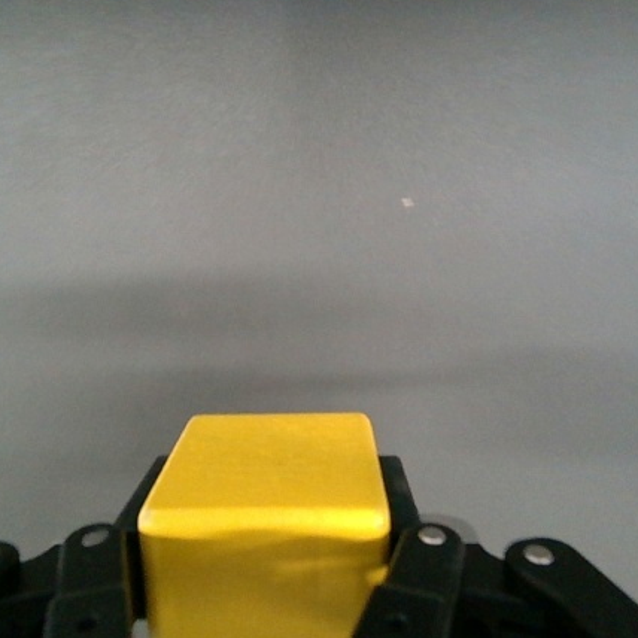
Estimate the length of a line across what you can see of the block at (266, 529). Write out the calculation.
True span ≈ 5.0 cm
Edges: (137, 529), (389, 529)
Span in the image = 389 - 137 = 252 px
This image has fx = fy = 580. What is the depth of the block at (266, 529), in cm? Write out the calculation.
Distance = focal length * true span / span in the image = 580 * 5.0 / 252 = 11.5 cm
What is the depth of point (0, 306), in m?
0.306
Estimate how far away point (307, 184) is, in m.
0.283
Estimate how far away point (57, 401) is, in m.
0.315
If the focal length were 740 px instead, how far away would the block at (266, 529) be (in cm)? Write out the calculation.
Distance = focal length * true span / span in the image = 740 * 5.0 / 252 = 14.7 cm
